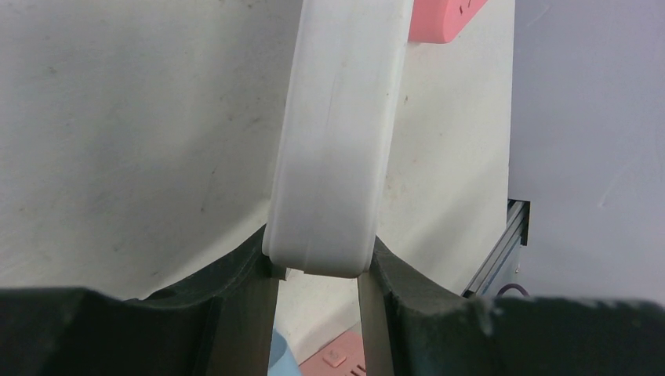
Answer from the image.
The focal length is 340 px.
> the depth at pixel (543, 44), in centimeters? Answer in JSON.
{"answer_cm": 42.4}
> Do you think pixel (469, 120) or pixel (340, 167) is closer to the camera? Answer in JSON.
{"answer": "pixel (340, 167)"}
> Taking 7 cm as the threshold, is pixel (114, 200) beyond it from the camera? Answer in JSON.
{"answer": true}
> Pixel (448, 134) and pixel (103, 37): which is further from the camera? Answer in JSON.
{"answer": "pixel (448, 134)"}
> Distance of pixel (251, 179) from the lens, in centimeters? Answer in JSON.
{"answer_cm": 16.9}
> What distance is there between pixel (251, 179) and pixel (543, 44), in centimeters? Answer in JSON.
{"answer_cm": 44.0}
